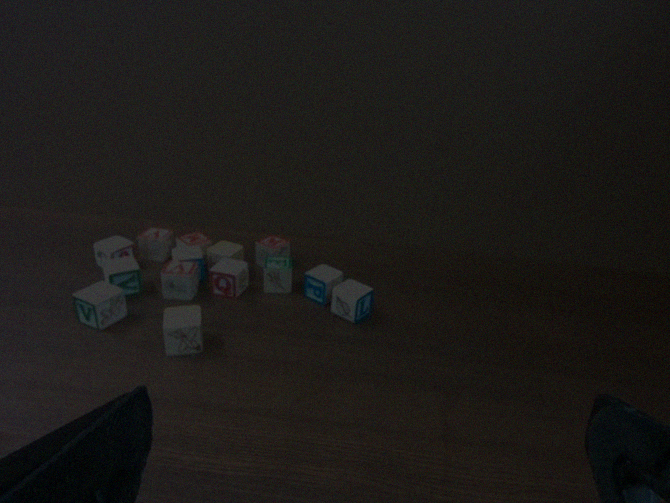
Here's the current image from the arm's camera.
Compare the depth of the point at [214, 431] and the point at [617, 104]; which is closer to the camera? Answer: The point at [214, 431]
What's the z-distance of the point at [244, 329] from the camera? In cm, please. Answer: 43.8 centimetres
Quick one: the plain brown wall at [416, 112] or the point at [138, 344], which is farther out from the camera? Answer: The plain brown wall at [416, 112]
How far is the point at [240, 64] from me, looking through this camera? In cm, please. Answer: 56.0 centimetres
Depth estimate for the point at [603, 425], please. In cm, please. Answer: 8.5 centimetres
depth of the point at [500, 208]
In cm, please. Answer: 60.2 centimetres
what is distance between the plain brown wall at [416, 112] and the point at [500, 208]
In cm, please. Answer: 17.4 centimetres
